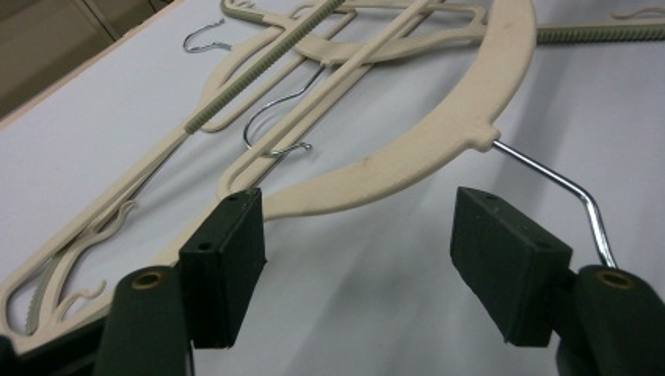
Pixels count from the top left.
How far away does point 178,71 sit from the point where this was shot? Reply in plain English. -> 11.3 in or so.
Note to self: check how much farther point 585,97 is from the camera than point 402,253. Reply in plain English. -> Close to 1.0 in.
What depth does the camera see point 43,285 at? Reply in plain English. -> It's about 6.7 in away.
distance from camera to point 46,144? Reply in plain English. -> Close to 10.4 in.
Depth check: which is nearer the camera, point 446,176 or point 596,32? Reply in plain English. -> Pretty sure it's point 446,176.
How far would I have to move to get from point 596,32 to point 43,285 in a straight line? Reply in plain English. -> ~12.4 in
